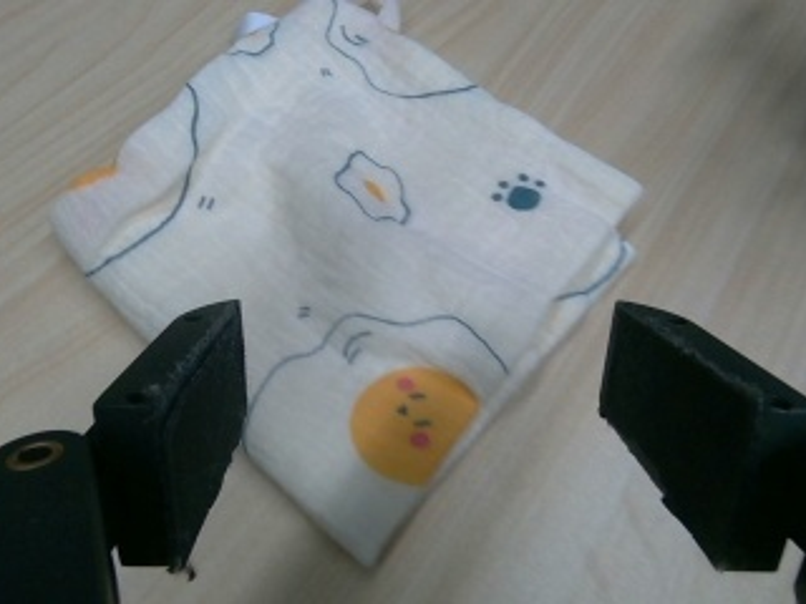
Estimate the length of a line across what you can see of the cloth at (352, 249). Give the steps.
Actual size ≈ 14.9 cm
Edges: (174, 98), (514, 386)
Apparent size = √((514 − 174)² + (386 − 98)²) = 446 px
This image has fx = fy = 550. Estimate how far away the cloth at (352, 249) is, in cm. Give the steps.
Distance from the camera = focal length × actual size / apparent size = 550 × 14.9 / 446 = 18.4 cm
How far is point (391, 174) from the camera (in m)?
0.188
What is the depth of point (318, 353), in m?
0.158
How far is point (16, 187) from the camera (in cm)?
19.1
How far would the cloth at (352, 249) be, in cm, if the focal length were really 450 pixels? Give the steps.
Distance from the camera = focal length × actual size / apparent size = 450 × 14.9 / 446 = 15.0 cm
